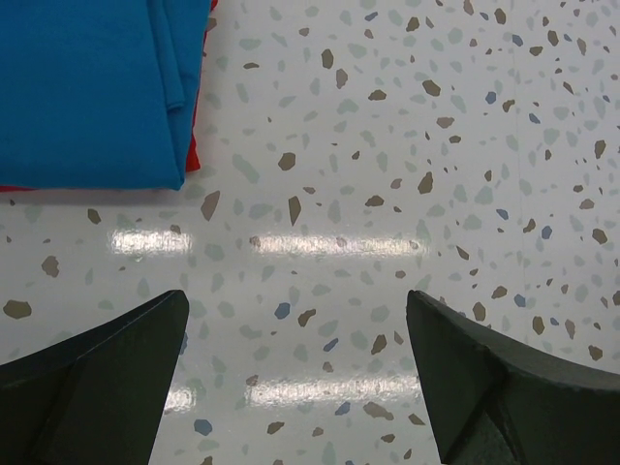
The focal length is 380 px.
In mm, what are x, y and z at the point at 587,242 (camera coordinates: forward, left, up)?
(414, -301, -8)

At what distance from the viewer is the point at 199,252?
1.058 feet

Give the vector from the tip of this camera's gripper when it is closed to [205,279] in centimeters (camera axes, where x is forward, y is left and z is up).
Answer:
(17.3, 8.6, -1.3)

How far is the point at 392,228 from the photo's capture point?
1.194ft

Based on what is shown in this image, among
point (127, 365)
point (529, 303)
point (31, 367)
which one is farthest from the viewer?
point (529, 303)

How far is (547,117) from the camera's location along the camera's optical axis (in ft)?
1.374

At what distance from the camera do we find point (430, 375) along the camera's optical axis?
4.73 inches

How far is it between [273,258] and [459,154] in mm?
220

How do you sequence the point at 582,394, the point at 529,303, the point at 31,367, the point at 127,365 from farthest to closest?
the point at 529,303 → the point at 127,365 → the point at 31,367 → the point at 582,394

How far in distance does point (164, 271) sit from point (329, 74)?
0.239 meters

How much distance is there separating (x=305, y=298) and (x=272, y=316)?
3.3 centimetres

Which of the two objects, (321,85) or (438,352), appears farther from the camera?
(321,85)

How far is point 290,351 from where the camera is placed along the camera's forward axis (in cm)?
33.1

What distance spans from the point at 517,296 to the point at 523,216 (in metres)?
0.085

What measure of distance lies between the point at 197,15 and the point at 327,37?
0.137m

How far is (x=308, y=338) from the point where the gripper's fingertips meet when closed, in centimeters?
19.9

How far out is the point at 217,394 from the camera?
31.4 centimetres

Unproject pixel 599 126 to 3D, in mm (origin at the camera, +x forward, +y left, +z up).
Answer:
(434, -329, 127)

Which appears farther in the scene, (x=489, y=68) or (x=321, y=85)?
(x=489, y=68)

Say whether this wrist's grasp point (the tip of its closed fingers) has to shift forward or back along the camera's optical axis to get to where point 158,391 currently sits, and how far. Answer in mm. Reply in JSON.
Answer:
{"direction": "back", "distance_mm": 29}

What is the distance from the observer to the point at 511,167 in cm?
40.2

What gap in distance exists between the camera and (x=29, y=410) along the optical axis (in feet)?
0.215

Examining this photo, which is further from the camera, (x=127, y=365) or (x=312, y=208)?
(x=312, y=208)

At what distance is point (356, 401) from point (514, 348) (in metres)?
0.279

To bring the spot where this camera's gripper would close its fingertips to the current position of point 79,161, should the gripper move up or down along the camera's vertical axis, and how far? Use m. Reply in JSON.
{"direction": "up", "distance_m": 0.074}

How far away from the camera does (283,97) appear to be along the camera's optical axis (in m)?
0.353

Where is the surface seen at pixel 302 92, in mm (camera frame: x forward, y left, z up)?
(358, 13, 136)
